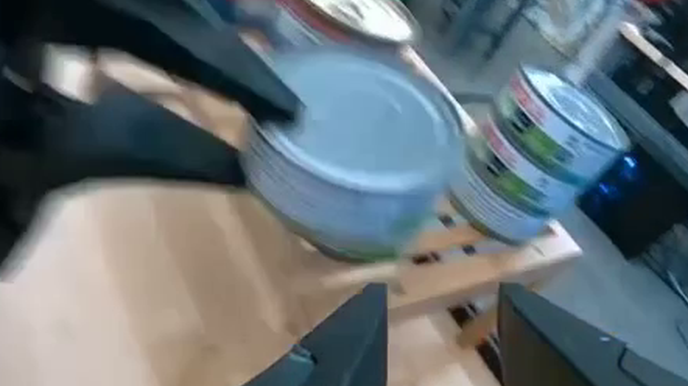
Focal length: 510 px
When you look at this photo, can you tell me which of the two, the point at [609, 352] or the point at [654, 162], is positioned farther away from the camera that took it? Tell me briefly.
That's the point at [654, 162].
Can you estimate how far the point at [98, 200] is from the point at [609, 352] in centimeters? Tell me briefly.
roughly 45.5 centimeters
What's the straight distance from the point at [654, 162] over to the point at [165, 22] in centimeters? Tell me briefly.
approx 283.6 centimeters
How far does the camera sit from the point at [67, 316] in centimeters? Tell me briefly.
The point at [67, 316] sits about 36.8 centimeters away.
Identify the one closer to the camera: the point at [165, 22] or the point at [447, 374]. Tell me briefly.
The point at [165, 22], it seems.
